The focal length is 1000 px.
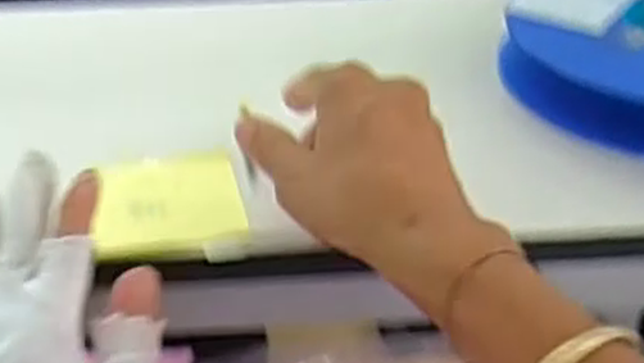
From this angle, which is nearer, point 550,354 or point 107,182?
point 550,354

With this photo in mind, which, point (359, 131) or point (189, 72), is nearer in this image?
point (359, 131)

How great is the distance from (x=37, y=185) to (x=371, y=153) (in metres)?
0.148

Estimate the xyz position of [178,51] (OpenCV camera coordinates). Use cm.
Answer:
(-10.7, -9.6, 73.8)

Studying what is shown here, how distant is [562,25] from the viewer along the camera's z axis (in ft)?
1.895

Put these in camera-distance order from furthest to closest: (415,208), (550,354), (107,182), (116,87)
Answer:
(116,87) > (107,182) > (415,208) > (550,354)

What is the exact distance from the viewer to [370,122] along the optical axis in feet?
1.335

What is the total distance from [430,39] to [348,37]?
5.9cm

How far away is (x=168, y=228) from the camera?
1.546 ft

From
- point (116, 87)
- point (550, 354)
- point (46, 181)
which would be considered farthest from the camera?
point (116, 87)

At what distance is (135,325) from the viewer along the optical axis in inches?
15.39

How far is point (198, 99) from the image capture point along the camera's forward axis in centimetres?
73.5

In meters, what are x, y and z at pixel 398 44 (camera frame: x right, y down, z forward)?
(0.054, -0.098, 0.718)

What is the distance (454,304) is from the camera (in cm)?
35.5

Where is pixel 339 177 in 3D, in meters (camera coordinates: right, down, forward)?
(0.007, -0.001, 0.399)

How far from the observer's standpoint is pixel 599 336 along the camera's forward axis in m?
0.344

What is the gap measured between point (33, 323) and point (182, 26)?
0.401 metres

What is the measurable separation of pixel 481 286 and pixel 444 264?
0.075ft

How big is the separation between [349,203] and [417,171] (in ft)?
0.100

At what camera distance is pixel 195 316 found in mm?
1216

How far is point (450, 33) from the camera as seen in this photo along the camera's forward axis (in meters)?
0.702

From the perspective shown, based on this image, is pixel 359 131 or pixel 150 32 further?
pixel 150 32

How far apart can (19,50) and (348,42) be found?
0.237m
